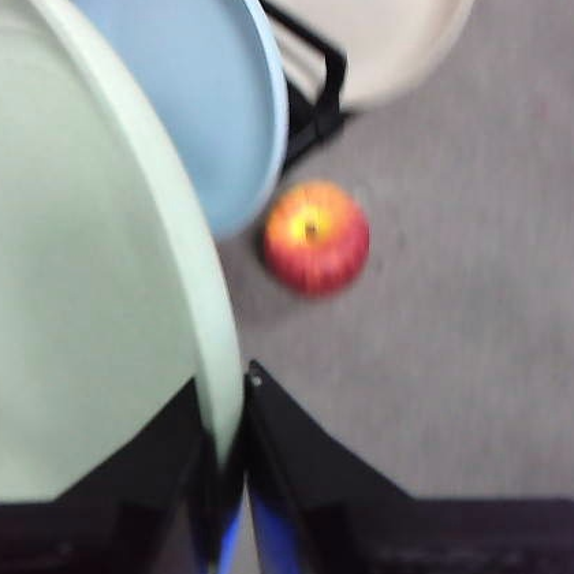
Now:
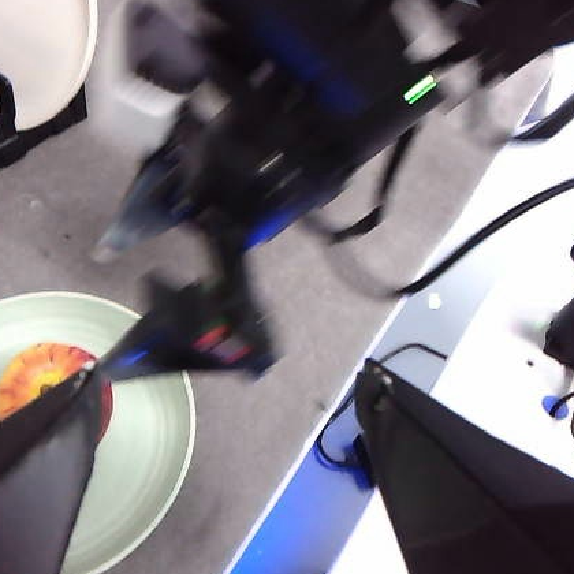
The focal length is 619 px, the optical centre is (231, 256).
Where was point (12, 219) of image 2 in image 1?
hidden
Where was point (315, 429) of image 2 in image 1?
out of view
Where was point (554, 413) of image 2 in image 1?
out of view
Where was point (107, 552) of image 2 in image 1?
out of view
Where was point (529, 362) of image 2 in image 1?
out of view
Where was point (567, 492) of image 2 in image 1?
on the gripper
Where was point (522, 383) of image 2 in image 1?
out of view
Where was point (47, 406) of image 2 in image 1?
on the gripper
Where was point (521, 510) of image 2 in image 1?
on the gripper
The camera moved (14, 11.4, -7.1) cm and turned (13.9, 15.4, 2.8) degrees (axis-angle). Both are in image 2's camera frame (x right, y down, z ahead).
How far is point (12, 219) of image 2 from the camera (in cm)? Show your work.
Match in image 1: hidden, so can't triangulate
Estimated depth ≈ 52.7 cm
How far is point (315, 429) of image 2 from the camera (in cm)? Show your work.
Match in image 1: out of view, so can't triangulate
Estimated depth ≈ 44.1 cm
